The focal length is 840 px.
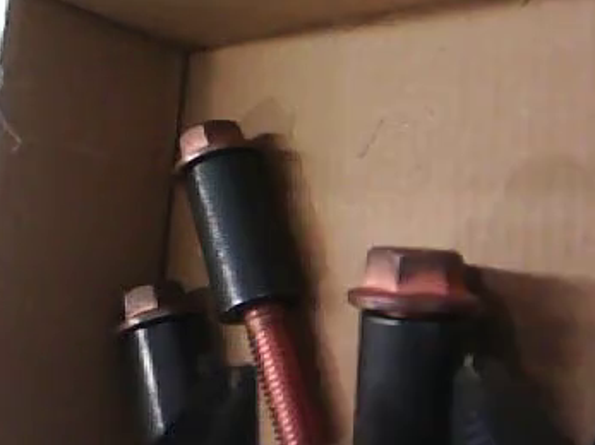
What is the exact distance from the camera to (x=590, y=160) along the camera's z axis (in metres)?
0.143

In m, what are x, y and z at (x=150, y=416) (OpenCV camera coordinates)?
(-0.032, 0.042, 0.190)

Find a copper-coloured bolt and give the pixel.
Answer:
[412, 281]

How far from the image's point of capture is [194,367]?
191 mm

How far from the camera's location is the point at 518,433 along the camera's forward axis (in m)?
0.095

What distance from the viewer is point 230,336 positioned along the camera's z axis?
0.198m

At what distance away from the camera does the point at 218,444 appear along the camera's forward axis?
0.100 meters

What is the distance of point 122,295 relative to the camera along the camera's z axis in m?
0.204

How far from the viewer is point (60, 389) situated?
7.48 inches

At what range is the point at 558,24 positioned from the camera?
5.91 inches

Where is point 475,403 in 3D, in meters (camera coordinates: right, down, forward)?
(0.022, 0.023, 0.106)
